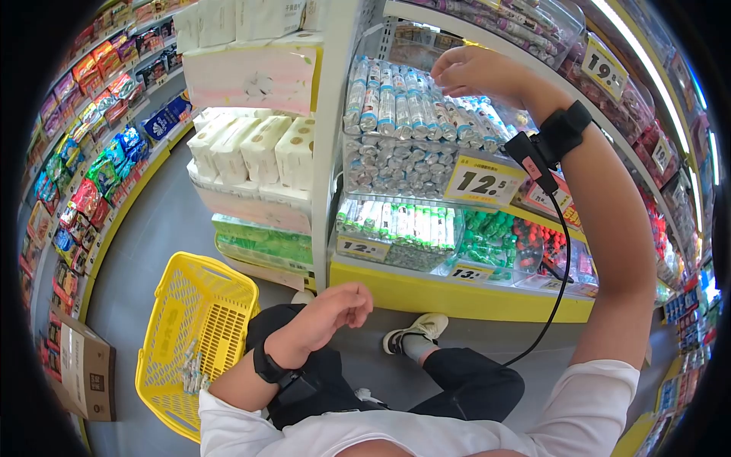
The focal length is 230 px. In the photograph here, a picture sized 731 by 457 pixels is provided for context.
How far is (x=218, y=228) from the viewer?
1.873 ft

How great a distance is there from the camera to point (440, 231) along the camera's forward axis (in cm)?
45.4

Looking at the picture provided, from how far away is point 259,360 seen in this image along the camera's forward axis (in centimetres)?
25.2

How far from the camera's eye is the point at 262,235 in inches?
22.98

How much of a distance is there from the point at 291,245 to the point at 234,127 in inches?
13.94

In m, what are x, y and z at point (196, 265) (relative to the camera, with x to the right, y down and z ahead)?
(-0.499, 0.078, 0.511)

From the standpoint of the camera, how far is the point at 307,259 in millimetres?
631

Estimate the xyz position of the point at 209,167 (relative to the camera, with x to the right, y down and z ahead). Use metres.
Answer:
(-0.334, -0.140, 0.370)

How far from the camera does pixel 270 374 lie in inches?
9.77

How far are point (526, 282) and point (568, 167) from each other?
1.814 ft

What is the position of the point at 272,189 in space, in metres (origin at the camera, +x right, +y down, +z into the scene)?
(-0.193, -0.090, 0.406)

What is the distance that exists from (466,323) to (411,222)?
0.648 metres

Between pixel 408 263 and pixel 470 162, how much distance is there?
0.323 m

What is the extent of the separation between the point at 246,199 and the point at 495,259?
618mm

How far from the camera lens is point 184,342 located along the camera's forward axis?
0.523m

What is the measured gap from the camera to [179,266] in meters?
0.493

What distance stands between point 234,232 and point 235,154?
314mm

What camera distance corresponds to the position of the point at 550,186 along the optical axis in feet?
0.605
